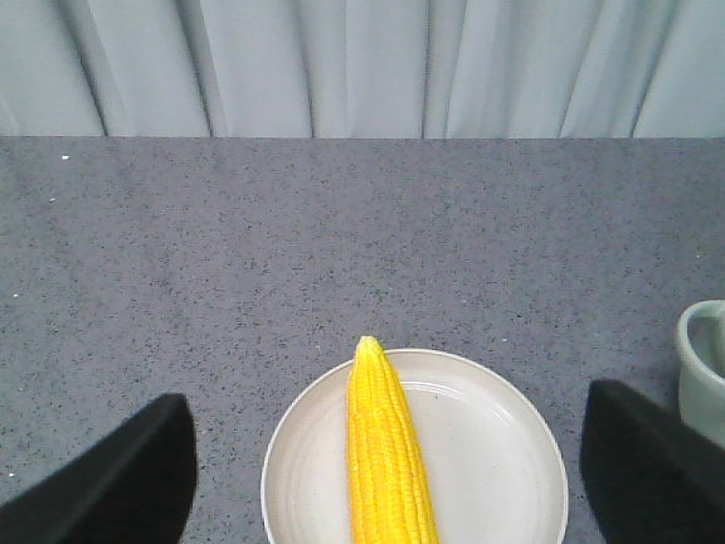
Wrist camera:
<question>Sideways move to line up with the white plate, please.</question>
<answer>7.6 cm right</answer>
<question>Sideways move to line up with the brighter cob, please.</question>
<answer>0.6 cm right</answer>
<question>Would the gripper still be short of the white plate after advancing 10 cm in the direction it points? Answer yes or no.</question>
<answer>yes</answer>
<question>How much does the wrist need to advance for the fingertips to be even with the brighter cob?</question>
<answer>17.4 cm</answer>
